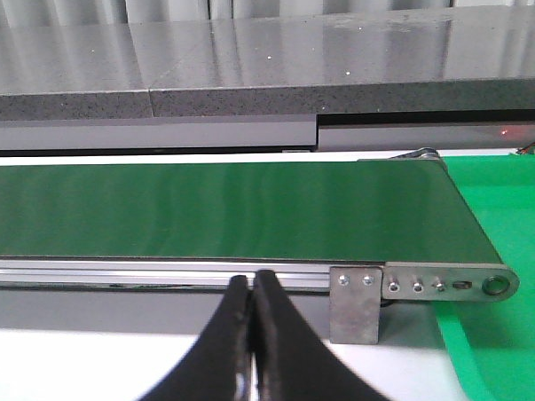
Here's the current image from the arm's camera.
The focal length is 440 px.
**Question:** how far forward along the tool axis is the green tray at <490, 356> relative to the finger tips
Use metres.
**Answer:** Approx. 0.141 m

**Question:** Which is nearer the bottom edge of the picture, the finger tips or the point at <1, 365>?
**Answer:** The point at <1, 365>

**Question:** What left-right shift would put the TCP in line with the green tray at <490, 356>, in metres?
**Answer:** Right: 0.159 m

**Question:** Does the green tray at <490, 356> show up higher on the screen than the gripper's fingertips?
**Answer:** No

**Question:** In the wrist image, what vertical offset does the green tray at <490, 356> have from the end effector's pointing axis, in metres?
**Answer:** Down: 0.140 m

